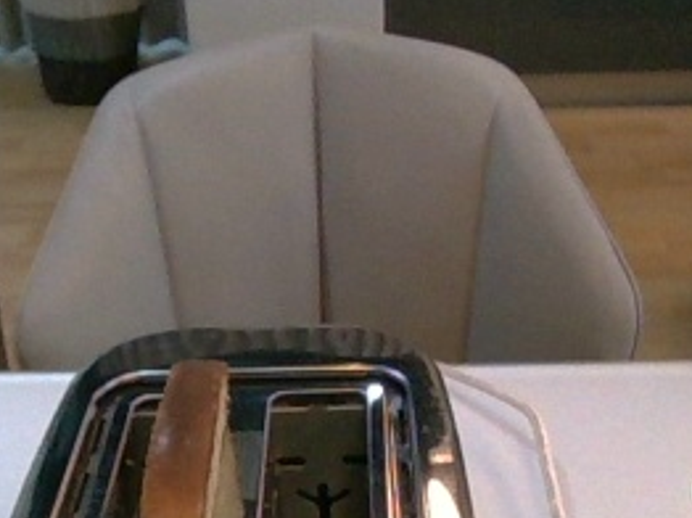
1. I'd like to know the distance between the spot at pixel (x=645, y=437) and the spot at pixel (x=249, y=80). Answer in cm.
45.4cm.
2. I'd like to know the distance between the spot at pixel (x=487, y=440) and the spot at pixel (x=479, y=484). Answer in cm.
4.9cm.
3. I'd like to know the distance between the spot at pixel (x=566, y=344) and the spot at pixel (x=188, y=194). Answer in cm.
34.1cm.
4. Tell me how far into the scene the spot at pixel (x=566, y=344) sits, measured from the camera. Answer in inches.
34.0in.
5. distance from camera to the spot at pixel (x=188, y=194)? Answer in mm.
906mm.
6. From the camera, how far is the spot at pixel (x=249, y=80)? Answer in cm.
92.2cm.
